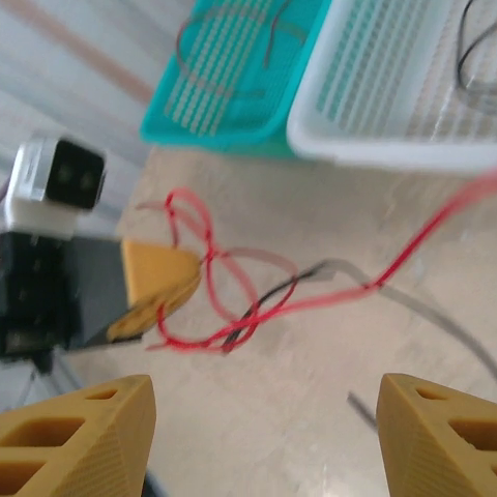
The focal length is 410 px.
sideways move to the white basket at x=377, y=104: 10.0 cm to the right
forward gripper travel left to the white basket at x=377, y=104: 32.5 cm
